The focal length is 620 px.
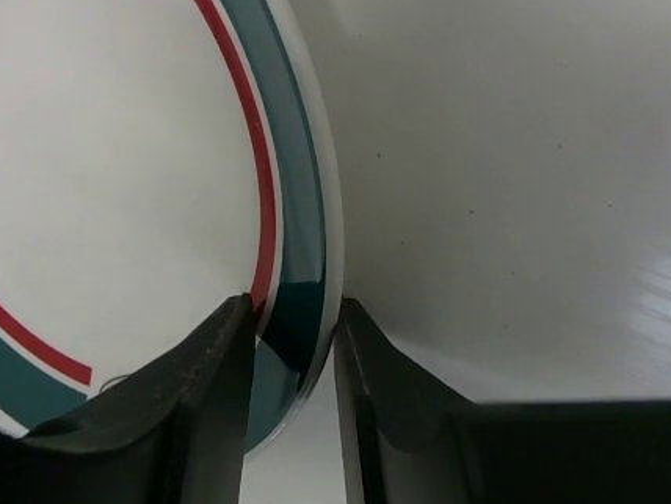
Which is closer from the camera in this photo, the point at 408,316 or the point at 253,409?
the point at 408,316

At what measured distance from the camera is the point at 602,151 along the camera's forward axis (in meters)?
0.105

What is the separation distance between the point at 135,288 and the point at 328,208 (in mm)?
75

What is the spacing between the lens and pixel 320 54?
0.120 metres

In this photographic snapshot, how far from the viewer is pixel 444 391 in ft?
0.292

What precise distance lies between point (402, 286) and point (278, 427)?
2.07 inches

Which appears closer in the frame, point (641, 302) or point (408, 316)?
point (641, 302)

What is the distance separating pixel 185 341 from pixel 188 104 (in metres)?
0.056

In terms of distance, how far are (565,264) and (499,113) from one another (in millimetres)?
31

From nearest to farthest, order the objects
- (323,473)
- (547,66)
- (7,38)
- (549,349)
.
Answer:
(547,66)
(549,349)
(7,38)
(323,473)

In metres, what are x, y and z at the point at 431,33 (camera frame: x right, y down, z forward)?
(0.017, -0.039, 0.109)

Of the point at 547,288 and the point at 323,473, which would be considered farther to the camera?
the point at 323,473

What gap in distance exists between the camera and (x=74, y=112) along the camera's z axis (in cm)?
15.3

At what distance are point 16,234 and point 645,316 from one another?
173 millimetres

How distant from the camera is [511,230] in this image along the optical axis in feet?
0.390

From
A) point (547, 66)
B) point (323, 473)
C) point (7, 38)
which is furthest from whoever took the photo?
point (323, 473)

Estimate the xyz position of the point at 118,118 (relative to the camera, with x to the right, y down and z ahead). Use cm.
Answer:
(-5.3, -3.3, 14.8)

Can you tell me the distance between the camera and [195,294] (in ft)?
0.540

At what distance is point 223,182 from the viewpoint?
14.2cm

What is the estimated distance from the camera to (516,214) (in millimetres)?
117

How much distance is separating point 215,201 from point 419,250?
0.050 metres

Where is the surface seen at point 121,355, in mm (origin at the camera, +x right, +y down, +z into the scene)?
(-68, 33, 193)

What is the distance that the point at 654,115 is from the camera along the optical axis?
100mm
